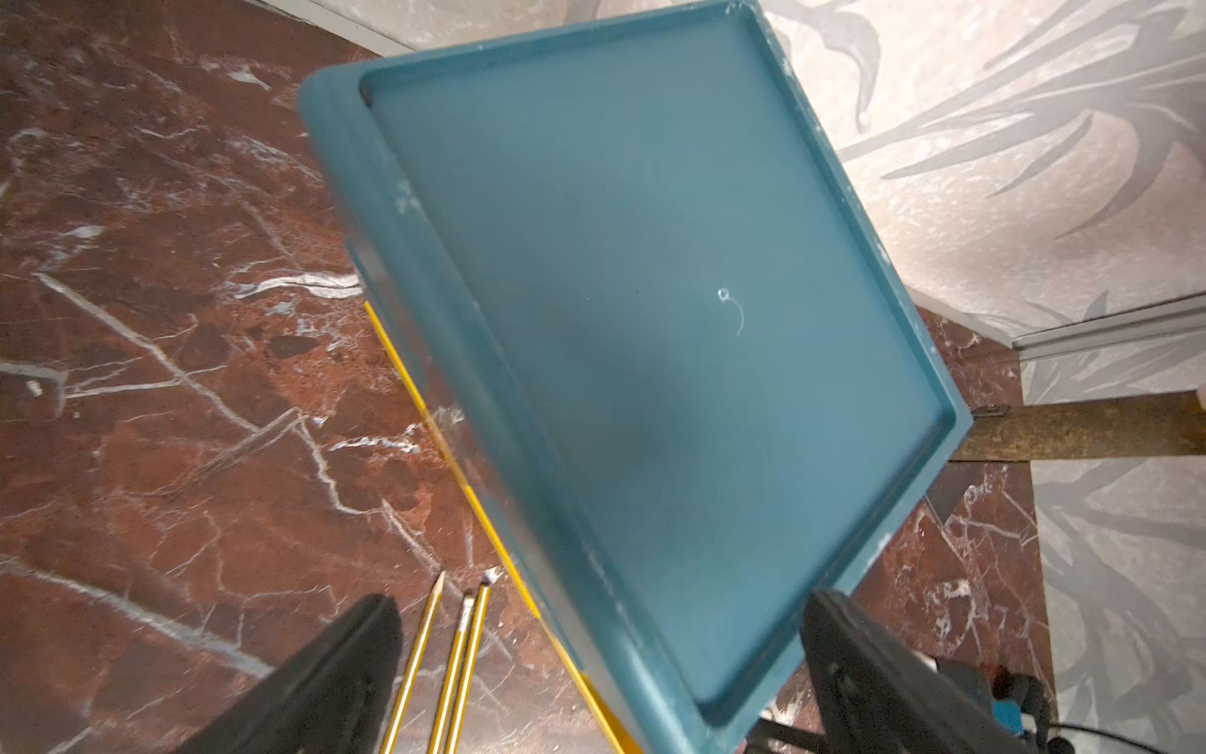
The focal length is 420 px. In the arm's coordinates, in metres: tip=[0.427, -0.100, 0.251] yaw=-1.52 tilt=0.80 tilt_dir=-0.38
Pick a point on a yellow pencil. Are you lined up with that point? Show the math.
Yellow pencil: at (437, 590)
Going straight down, the gripper lands at: (472, 528)
Offset right in the image: about -0.021 m
Offset up in the image: about -0.037 m
Image right, in the arm's axes = (cos(yaw), sin(yaw)) = (cos(-1.52), sin(-1.52)) = (0.051, -0.999)
Image up, in the arm's axes = (-sin(yaw), cos(yaw)) = (0.999, 0.051)
Move = offset right * image right + offset up * image up = -0.021 * (0.051, -0.999) + (-0.037) * (0.999, 0.051) = (-0.038, 0.019) m
New position = tip + move = (0.427, -0.100) + (-0.038, 0.019) = (0.389, -0.081) m
Length of the move = sqrt((-0.038)^2 + 0.019^2) = 0.042 m
Lined up (within 0.02 m)? 0.042 >= 0.02, so no
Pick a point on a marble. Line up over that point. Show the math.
Marble: at (228, 482)
Going straight down, the gripper lands at: (472, 528)
Offset right in the image: about -0.149 m
Offset up in the image: about 0.031 m
Image right, in the arm's axes = (cos(yaw), sin(yaw)) = (cos(-1.52), sin(-1.52)) = (0.051, -0.999)
Image up, in the arm's axes = (-sin(yaw), cos(yaw)) = (0.999, 0.051)
Move = offset right * image right + offset up * image up = -0.149 * (0.051, -0.999) + 0.031 * (0.999, 0.051) = (0.023, 0.150) m
New position = tip + move = (0.427, -0.100) + (0.023, 0.150) = (0.450, 0.050) m
Length of the move = sqrt(0.023^2 + 0.150^2) = 0.152 m
Already lined up (within 0.02 m)? 0.152 >= 0.02, so no
